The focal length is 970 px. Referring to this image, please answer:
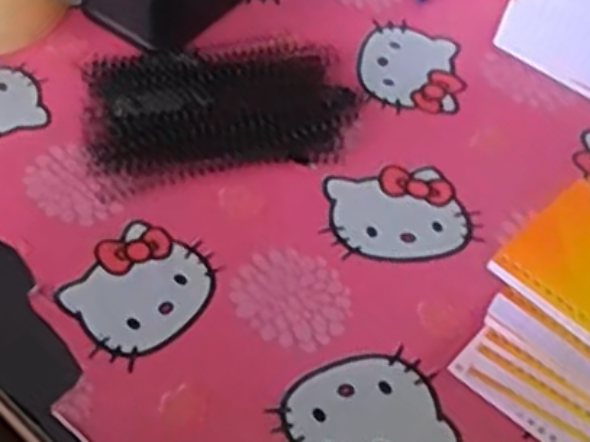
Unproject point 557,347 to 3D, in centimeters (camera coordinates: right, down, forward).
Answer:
(13.1, 6.3, 50.3)

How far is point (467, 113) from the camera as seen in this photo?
65.6cm

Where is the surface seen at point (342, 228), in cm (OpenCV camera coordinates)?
(2.8, 0.4, 58.3)

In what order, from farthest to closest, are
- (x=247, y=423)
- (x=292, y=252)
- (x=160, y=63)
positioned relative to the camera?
(x=160, y=63) → (x=292, y=252) → (x=247, y=423)

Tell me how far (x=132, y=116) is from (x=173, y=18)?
90 millimetres

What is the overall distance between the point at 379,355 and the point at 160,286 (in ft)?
0.418

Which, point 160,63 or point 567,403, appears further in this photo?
point 160,63

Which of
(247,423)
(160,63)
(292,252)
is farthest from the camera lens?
(160,63)

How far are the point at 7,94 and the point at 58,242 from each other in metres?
0.132

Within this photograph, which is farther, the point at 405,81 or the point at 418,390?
the point at 405,81

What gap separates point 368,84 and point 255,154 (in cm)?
10.8

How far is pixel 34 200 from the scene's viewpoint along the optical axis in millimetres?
575

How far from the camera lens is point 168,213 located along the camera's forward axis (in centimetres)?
57.9

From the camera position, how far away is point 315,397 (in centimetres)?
51.4

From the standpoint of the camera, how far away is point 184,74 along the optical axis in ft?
2.078

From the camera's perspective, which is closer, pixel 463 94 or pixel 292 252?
pixel 292 252

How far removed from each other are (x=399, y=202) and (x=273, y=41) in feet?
0.496

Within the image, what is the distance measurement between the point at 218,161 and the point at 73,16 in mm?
181

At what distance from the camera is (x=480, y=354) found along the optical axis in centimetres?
52.7

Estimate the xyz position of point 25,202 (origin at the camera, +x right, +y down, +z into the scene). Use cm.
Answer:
(-16.2, -1.1, 57.4)

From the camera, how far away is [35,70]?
2.134 ft

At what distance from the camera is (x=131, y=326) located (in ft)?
1.740

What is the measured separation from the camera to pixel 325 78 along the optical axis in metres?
0.649
